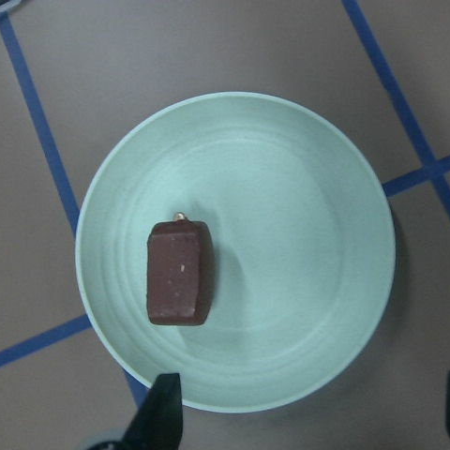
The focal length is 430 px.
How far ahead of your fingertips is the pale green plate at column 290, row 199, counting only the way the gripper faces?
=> Roughly 5.4 inches.
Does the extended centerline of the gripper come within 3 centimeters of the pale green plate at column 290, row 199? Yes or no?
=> No.
